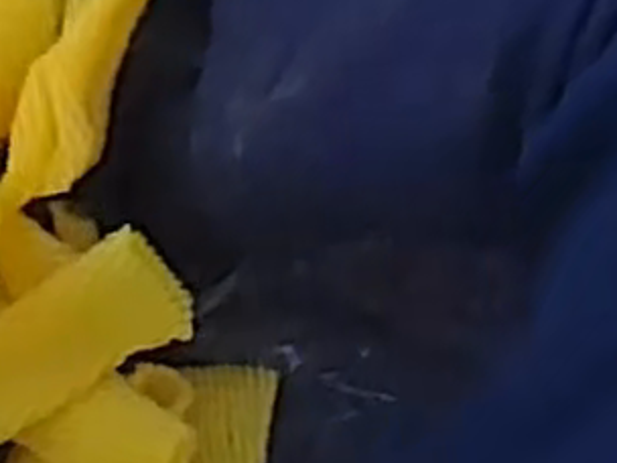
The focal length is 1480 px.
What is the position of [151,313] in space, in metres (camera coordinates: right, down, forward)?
(-0.074, 0.039, 0.694)

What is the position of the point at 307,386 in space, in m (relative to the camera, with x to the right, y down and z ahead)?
(-0.001, 0.088, 0.839)

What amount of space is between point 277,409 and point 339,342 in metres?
0.05

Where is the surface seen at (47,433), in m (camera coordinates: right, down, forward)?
(-0.134, 0.104, 0.750)

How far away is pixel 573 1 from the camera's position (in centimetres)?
43.3

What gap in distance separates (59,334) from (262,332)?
14.4 centimetres

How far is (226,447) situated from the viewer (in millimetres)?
811

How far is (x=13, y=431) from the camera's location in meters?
0.75

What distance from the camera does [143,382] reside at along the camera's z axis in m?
0.77

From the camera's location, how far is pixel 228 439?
812 millimetres

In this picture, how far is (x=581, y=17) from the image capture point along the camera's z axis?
431mm

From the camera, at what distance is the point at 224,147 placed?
2.120 feet

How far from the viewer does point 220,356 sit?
81.9 cm

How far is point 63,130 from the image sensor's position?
694 mm
